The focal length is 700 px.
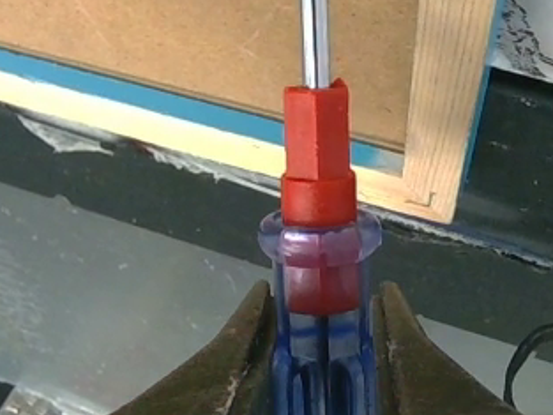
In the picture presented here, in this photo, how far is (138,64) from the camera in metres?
0.195

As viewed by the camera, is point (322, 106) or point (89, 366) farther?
point (89, 366)

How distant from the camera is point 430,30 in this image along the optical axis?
0.446 ft

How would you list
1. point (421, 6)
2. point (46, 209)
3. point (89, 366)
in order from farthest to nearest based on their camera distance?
1. point (89, 366)
2. point (46, 209)
3. point (421, 6)

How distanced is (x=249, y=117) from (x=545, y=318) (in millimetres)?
124

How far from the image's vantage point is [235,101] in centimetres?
19.0

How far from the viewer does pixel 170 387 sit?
0.089 meters

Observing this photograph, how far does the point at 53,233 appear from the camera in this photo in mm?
337

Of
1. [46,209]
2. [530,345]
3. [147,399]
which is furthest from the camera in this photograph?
[46,209]

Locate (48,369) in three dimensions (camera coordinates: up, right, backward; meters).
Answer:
(-0.126, -0.175, -0.564)

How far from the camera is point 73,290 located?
39.1 centimetres

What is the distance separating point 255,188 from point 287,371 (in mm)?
145

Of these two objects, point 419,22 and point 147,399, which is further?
point 419,22

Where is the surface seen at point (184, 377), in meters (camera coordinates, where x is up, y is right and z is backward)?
(-0.022, -0.012, -0.093)

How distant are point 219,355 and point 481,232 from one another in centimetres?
13.1

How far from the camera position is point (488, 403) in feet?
0.257

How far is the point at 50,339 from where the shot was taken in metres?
0.491

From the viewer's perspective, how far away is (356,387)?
117 millimetres

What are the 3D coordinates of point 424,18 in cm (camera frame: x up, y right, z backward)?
(3.7, 2.9, -13.4)

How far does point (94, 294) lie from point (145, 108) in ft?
0.689

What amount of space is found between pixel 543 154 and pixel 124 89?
0.116m

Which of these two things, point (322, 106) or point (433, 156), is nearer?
point (322, 106)

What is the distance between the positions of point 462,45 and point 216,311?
0.227 meters
